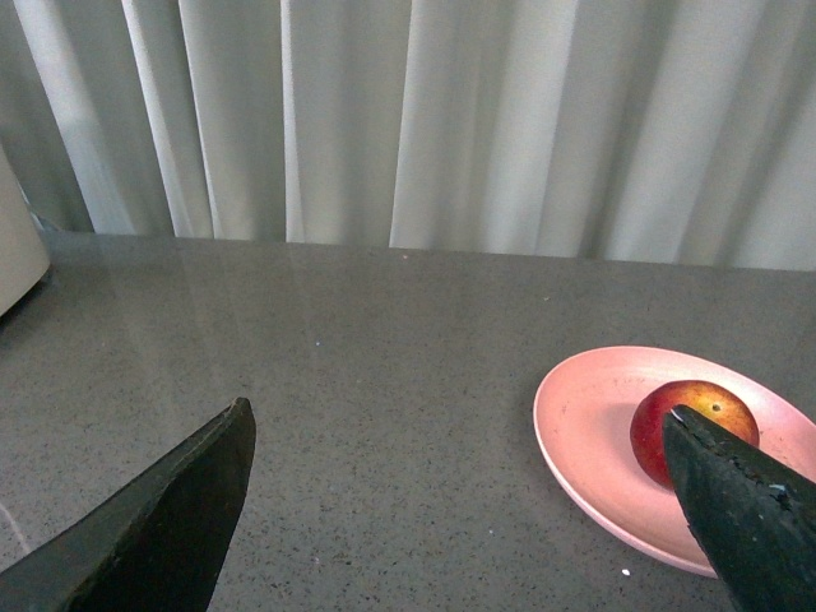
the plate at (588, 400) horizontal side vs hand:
right
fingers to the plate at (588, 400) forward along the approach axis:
10.9 inches
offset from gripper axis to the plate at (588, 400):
right: 6.0 inches; down: 8.9 inches
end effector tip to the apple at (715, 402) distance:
12.8 inches
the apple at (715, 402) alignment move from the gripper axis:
right: 8.1 inches; down: 6.2 inches
